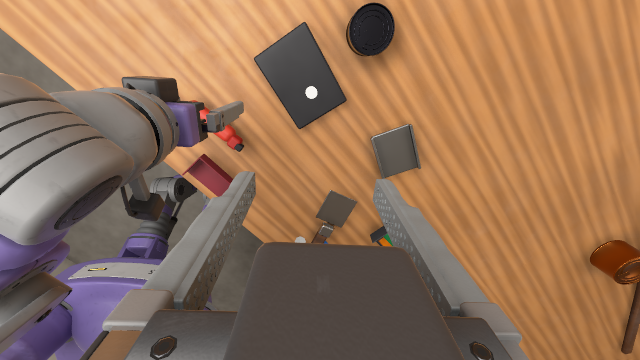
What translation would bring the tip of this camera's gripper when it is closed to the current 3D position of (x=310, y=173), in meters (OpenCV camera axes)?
(-0.018, -0.019, 0.368)

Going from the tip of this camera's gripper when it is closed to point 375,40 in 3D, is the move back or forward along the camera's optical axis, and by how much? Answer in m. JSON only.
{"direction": "forward", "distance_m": 0.225}

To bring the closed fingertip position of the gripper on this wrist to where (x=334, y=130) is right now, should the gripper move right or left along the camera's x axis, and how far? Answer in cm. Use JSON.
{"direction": "right", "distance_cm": 3.2}

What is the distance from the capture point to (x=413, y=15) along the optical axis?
1.359 feet

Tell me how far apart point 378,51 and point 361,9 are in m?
0.07

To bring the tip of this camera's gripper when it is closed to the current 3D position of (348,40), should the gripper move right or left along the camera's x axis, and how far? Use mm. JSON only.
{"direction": "right", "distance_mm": 51}

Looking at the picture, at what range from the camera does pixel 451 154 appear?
522mm

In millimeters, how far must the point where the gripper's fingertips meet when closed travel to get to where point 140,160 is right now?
128

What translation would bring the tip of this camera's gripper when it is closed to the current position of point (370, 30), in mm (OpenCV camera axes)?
(83, -240, 219)

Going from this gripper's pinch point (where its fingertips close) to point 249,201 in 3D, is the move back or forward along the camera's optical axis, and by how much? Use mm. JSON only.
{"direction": "back", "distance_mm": 21}

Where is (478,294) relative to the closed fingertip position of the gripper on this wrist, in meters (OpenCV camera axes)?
(0.055, 0.033, -0.087)

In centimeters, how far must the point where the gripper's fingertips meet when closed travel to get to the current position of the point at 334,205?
40.3

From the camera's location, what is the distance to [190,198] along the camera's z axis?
4.747 feet

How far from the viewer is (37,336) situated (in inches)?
20.92

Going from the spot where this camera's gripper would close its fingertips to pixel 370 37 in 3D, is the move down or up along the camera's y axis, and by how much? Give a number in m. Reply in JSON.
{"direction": "up", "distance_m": 0.231}

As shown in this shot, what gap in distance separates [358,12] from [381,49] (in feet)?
0.21

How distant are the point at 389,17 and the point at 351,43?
67 mm

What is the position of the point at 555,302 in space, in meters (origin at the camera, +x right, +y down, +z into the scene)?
(0.694, 0.361, 0.724)

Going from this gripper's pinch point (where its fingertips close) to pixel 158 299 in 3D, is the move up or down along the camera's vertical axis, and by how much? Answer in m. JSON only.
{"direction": "down", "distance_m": 0.029}

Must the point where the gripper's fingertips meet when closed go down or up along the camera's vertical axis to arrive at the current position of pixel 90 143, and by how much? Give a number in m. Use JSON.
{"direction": "up", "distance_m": 0.024}
